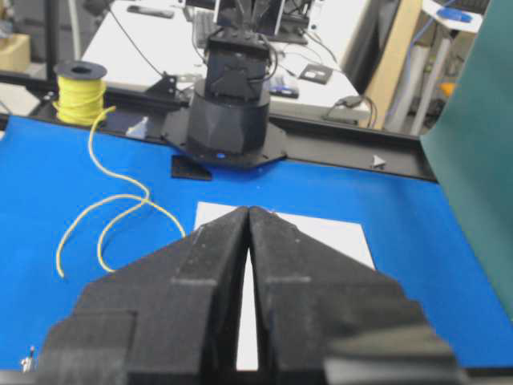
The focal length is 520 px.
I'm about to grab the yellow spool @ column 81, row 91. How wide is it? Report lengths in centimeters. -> about 6.4 cm
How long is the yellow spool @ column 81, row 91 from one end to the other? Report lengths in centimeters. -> about 9.6 cm
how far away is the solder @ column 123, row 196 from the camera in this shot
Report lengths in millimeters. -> about 625 mm
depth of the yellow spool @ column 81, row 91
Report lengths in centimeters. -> about 75.2 cm
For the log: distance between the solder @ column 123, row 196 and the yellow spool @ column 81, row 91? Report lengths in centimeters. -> about 21.8 cm
